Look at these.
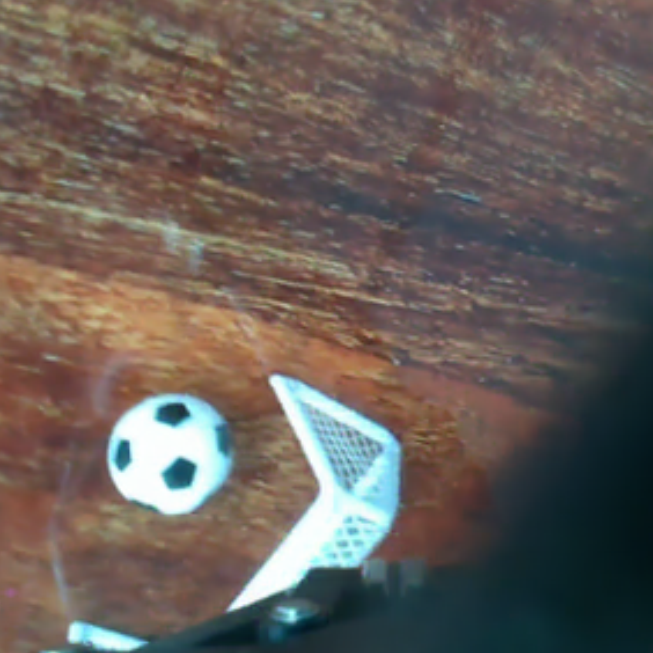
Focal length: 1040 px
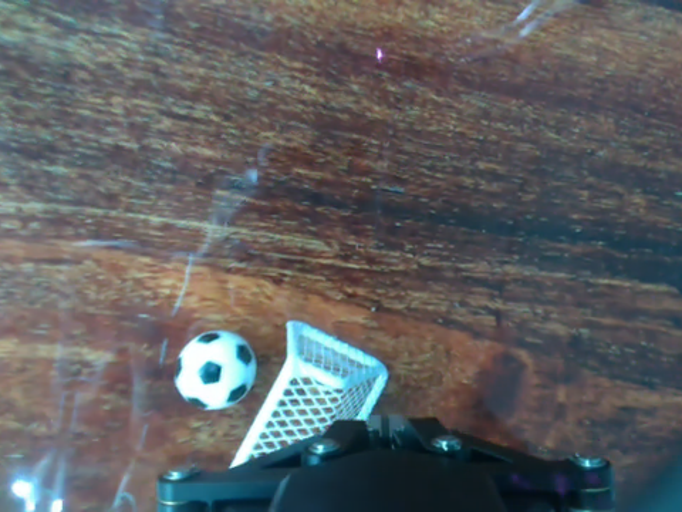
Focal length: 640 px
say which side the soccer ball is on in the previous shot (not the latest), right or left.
left

